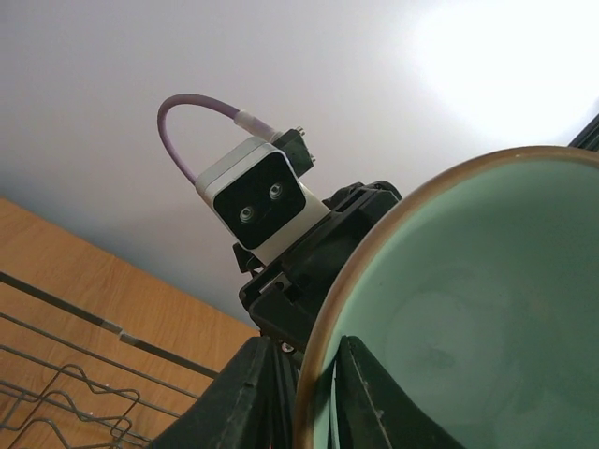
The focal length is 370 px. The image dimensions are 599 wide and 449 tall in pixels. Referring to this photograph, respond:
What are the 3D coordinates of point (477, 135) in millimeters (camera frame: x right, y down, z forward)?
(378, -189, 758)

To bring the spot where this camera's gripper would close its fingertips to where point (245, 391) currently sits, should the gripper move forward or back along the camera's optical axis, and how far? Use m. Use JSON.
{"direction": "back", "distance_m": 0.031}

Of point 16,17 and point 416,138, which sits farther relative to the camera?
point 416,138

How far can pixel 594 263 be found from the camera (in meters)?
0.120

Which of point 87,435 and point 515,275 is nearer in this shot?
point 515,275

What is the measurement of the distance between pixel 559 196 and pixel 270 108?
0.609 meters

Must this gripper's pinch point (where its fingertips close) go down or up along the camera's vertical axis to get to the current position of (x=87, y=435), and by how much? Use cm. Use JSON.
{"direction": "down", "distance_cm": 18.7}

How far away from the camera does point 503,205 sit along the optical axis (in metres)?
0.110

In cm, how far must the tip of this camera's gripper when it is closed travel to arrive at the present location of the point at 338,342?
1.6

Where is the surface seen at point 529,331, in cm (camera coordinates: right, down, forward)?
(8.3, 3.8, 12.9)

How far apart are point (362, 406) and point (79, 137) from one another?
2.345 feet

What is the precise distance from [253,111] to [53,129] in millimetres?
342

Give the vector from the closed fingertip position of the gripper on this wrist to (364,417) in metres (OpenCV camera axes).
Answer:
(0.009, -0.004, -0.037)

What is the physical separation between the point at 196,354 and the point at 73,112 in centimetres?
45.8

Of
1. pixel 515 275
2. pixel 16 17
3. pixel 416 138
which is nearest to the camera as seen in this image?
pixel 515 275

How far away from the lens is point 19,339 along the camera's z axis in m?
0.420

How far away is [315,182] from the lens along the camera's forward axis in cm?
73.2

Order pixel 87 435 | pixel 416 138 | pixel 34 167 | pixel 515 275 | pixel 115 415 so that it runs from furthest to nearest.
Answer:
pixel 416 138
pixel 34 167
pixel 115 415
pixel 87 435
pixel 515 275

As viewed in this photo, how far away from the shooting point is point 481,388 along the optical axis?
0.420 ft

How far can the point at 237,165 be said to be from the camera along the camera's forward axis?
0.556 ft

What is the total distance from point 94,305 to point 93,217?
0.700 ft

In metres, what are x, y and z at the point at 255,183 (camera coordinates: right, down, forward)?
(-0.019, -0.020, 0.171)

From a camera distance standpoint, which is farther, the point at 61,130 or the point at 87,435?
the point at 61,130

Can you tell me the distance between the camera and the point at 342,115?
0.693 metres

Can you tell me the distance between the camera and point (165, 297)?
0.664 m

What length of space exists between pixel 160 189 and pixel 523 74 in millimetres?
746

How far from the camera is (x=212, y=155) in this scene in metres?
0.676
